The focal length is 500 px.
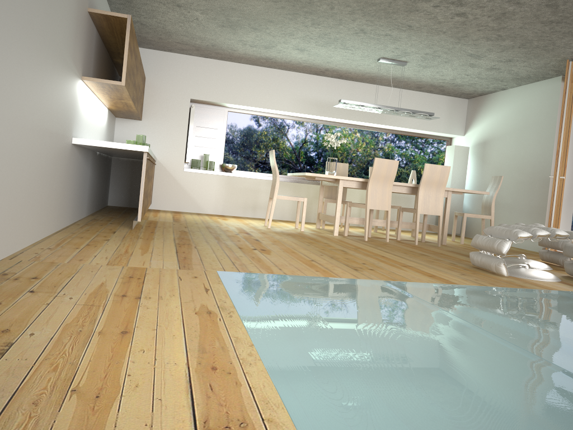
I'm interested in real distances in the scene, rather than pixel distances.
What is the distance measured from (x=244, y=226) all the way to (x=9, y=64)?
4005 millimetres

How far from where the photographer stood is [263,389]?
1353mm

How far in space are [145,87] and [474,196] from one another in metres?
5.70

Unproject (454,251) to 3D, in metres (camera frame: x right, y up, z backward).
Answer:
(1.99, -0.60, -5.86)

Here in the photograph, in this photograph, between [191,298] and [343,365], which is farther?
[191,298]

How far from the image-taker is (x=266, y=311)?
219cm

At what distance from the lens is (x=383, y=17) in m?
5.26

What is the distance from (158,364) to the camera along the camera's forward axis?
1.45 metres

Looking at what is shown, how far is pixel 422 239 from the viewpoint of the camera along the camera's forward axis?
6.66m

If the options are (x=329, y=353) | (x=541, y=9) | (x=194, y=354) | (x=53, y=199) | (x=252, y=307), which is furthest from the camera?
(x=541, y=9)

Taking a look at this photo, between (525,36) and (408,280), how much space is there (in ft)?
11.6

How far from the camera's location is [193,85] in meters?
7.80

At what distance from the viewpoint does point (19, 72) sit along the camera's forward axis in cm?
274

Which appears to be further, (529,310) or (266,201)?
(266,201)

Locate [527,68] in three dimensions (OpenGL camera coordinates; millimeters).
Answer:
(3219, 1756, -6627)

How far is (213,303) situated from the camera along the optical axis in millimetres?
2242

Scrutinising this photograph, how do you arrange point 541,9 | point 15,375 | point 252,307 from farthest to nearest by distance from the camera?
point 541,9, point 252,307, point 15,375

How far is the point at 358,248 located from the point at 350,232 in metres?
2.09

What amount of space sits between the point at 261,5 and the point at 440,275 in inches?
132

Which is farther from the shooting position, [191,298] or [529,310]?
[529,310]

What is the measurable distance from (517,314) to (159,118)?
247 inches

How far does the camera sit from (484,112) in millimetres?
8411

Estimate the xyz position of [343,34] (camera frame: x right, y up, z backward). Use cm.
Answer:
(69, 199, -599)
